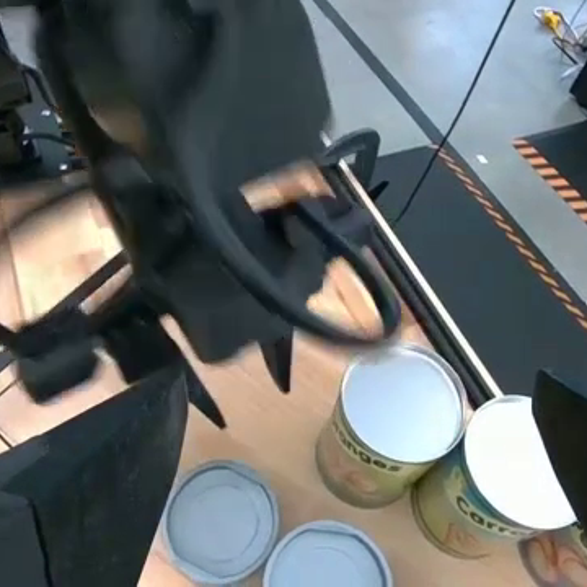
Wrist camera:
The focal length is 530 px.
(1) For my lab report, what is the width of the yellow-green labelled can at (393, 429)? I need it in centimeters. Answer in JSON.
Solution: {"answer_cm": 6.1}
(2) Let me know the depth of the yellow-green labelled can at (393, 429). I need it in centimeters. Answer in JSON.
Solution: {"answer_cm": 26.8}
